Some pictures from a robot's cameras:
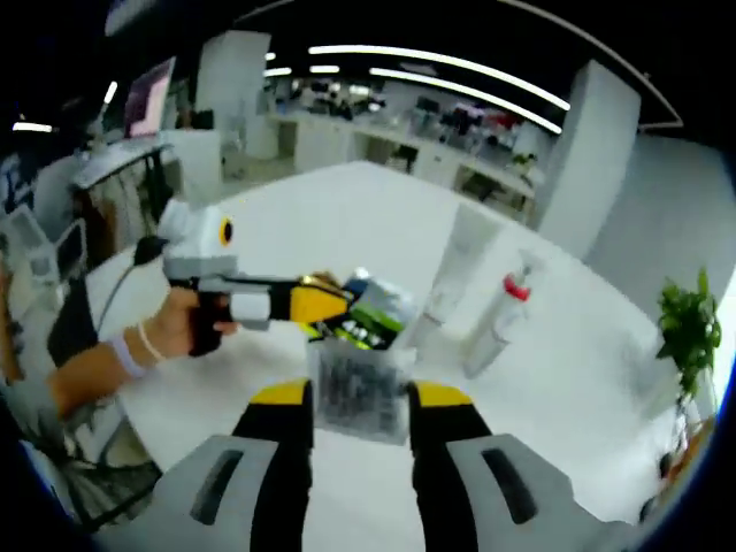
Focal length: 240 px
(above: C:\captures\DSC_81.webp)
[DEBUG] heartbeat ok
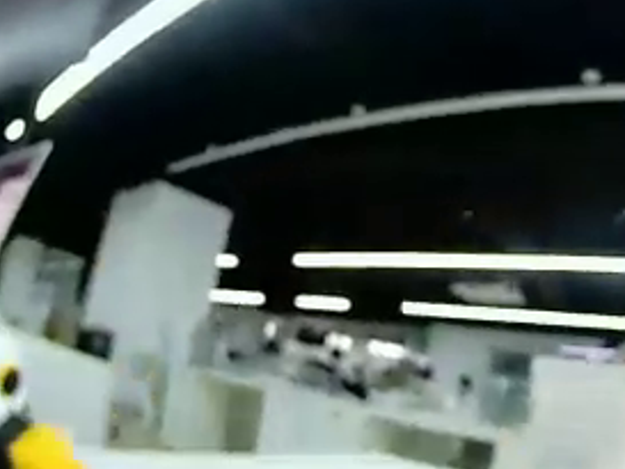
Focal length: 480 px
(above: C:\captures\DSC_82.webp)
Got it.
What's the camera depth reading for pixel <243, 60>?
About 3142 millimetres.
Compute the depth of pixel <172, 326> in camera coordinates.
About 4425 millimetres.
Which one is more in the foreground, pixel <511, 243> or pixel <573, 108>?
Pixel <573, 108>.
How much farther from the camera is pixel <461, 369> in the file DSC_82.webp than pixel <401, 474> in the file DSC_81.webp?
4236 millimetres.
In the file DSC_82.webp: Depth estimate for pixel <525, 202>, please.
About 3818 millimetres.
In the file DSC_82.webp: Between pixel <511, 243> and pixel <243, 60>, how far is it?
About 2893 millimetres.
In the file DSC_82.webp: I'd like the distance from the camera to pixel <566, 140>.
About 2975 millimetres.
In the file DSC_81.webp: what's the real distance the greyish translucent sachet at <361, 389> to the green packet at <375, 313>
About 249 millimetres.
